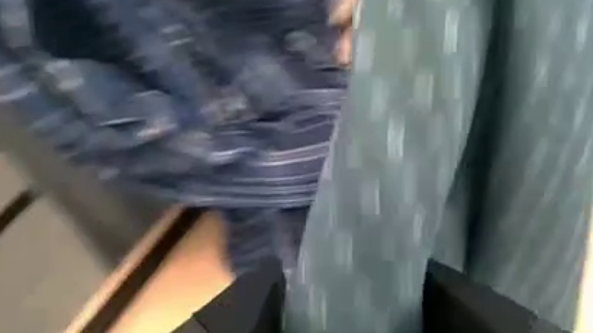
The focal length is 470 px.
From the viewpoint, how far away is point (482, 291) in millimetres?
82

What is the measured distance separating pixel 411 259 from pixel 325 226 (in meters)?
0.017

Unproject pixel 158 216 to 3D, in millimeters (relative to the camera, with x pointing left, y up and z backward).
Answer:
(173, -63, -592)

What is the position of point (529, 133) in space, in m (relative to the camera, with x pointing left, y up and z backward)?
(-0.049, 0.007, -0.097)

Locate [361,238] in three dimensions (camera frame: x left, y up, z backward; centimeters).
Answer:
(-1.2, -1.3, -8.5)

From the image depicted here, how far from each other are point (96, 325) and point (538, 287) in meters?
0.526

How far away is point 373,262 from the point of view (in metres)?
0.085

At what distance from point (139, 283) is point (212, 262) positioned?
0.290ft

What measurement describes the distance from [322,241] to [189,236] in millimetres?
533

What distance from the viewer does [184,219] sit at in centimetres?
60.1

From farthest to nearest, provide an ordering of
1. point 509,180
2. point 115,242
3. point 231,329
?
point 115,242
point 509,180
point 231,329

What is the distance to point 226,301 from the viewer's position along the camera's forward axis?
7.8 cm

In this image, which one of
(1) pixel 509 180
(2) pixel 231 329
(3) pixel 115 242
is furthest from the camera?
(3) pixel 115 242

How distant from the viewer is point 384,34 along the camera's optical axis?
86 mm

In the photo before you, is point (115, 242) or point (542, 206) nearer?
point (542, 206)

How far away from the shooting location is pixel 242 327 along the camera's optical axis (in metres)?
0.069

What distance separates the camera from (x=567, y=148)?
0.097 metres

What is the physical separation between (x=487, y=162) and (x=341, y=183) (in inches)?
1.51

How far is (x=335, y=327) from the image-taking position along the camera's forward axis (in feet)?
0.280

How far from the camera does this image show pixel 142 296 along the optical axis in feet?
1.810

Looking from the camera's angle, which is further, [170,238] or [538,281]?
[170,238]

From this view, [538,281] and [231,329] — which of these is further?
[538,281]

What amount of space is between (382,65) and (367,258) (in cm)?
3.5
